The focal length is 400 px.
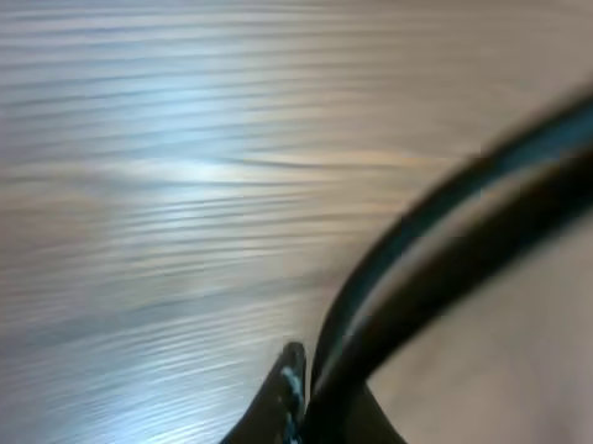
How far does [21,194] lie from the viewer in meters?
0.180

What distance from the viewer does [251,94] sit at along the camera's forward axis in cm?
22.0

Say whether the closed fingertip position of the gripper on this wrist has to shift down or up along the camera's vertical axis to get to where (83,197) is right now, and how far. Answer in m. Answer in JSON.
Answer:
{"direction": "up", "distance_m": 0.045}

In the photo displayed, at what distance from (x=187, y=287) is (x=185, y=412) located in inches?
2.69

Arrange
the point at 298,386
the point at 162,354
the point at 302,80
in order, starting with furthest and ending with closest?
the point at 302,80, the point at 162,354, the point at 298,386

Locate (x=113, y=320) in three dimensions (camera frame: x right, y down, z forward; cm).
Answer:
(-8.9, 4.8, 20.0)

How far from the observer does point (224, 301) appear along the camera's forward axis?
22.3 centimetres

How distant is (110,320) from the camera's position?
20.0cm

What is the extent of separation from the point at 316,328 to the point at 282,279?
0.041m

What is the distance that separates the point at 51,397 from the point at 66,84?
143 mm

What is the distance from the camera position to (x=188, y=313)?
215 millimetres

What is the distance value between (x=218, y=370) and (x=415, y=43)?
24.1 centimetres

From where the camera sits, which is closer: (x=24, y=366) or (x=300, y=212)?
(x=24, y=366)

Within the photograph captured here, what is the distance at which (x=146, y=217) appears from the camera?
0.665 ft

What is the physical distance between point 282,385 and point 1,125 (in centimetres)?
17.4

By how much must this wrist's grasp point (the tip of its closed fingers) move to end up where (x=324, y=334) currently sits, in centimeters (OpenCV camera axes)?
(1.2, 3.8, 15.9)

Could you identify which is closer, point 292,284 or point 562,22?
point 292,284

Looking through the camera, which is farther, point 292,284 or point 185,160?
point 292,284

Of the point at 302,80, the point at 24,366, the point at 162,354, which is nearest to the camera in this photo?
the point at 24,366

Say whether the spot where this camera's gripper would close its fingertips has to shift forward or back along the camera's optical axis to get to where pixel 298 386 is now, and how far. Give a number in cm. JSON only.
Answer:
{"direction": "back", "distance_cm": 2.3}

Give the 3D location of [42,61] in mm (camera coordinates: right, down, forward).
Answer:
(-109, -70, 180)

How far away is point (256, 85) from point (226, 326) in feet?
0.437

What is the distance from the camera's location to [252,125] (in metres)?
0.222

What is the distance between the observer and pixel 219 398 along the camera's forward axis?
226 millimetres

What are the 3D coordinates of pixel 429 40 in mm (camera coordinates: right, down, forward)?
(92, -126, 271)

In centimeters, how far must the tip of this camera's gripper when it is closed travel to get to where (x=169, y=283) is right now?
13.5

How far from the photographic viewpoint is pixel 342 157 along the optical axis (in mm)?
248
